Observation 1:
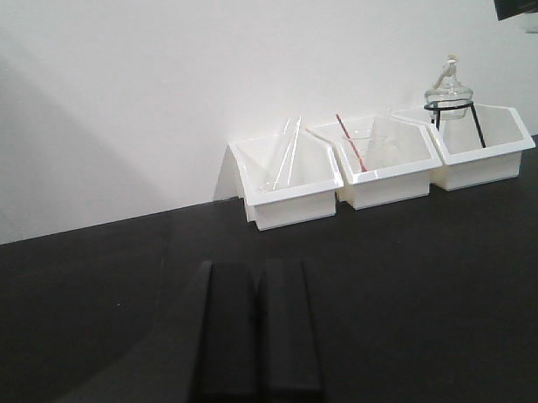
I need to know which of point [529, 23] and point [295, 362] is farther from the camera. point [529, 23]
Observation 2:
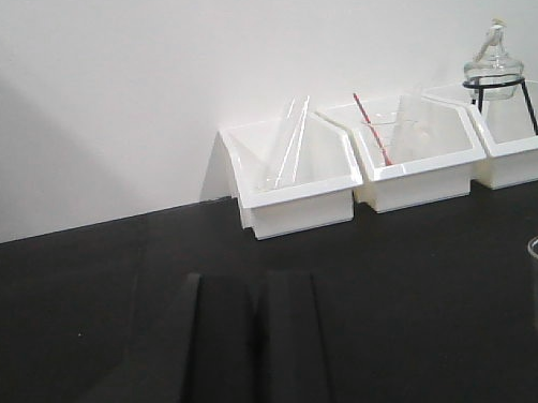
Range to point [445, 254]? 560mm
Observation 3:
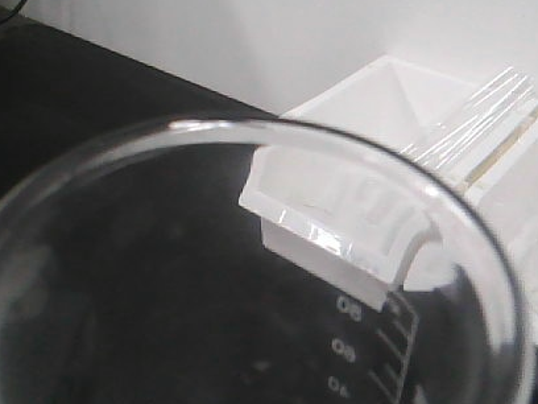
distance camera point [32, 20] 997mm
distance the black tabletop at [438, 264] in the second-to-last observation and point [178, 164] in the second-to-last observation 442mm
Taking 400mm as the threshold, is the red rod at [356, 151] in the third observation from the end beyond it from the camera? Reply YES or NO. YES
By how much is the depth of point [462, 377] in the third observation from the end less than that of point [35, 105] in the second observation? 415mm
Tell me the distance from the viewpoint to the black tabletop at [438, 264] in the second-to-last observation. 543mm
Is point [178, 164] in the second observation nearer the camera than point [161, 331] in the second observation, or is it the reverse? point [161, 331] in the second observation
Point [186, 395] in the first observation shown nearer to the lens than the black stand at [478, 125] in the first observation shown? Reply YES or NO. YES
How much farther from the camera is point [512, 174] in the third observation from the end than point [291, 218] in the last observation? 393mm
